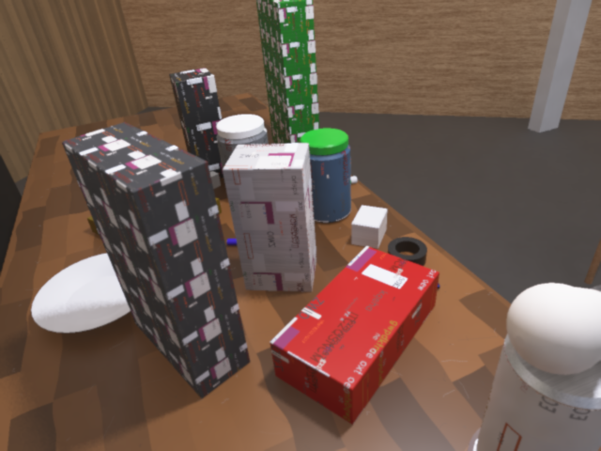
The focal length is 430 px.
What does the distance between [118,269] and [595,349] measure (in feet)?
1.346

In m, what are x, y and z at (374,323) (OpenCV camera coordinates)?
(0.072, 0.096, 0.420)

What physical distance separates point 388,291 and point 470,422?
0.464 ft

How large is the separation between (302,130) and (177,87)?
0.222m

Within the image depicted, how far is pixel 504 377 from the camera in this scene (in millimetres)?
261

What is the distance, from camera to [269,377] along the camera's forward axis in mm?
440

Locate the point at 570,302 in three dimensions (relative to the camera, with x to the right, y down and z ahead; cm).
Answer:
(13.9, 3.9, 21.9)

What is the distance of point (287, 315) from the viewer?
0.511m

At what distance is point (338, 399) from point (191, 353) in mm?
140

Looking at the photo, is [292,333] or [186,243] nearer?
[186,243]

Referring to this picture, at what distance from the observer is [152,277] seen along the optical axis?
356mm

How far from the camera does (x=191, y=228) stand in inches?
13.36

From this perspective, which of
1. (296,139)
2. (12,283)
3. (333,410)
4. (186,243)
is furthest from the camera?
(296,139)

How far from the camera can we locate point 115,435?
39.9 centimetres

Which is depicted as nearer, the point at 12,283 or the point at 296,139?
the point at 12,283

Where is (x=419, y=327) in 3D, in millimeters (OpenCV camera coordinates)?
(132, 113, 476)

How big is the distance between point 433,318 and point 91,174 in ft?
1.256

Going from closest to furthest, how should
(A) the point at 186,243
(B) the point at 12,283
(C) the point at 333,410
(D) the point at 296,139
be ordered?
(A) the point at 186,243
(C) the point at 333,410
(B) the point at 12,283
(D) the point at 296,139

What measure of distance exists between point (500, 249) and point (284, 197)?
189.3cm

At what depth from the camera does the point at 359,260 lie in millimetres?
503

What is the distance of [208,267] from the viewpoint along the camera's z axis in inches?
14.45

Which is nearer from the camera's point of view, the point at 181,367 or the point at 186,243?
the point at 186,243

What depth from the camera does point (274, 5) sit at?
0.664 m
